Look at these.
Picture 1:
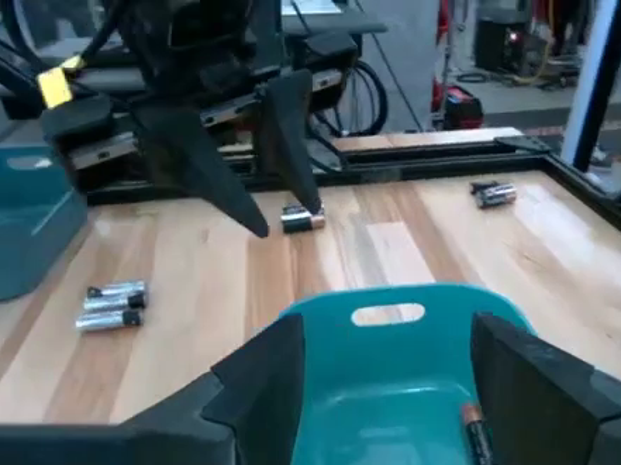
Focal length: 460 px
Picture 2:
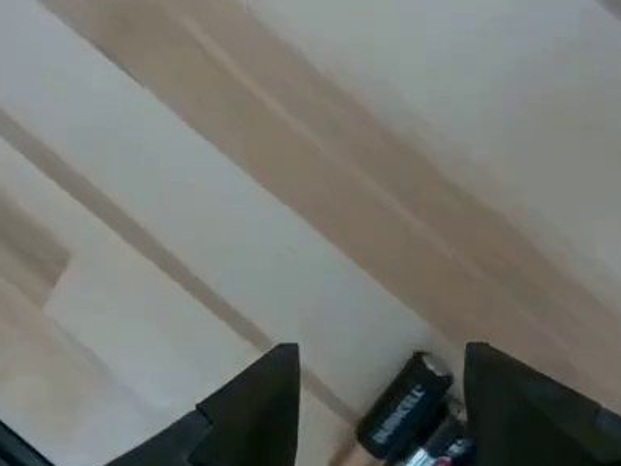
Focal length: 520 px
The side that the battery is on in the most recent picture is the right.
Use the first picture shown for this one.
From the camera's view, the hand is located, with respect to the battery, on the right.
